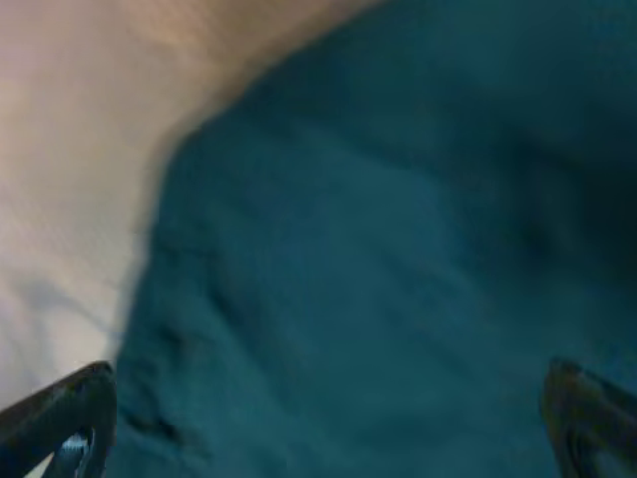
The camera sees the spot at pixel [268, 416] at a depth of 10.8 inches.
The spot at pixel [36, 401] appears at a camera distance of 2.9 inches.
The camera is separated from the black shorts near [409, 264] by 10.1 inches.
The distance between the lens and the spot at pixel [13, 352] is 13.8 inches.
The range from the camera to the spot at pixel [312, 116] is 10.9 inches.
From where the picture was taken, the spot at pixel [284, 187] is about 11.0 inches away.
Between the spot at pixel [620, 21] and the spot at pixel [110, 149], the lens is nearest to the spot at pixel [620, 21].
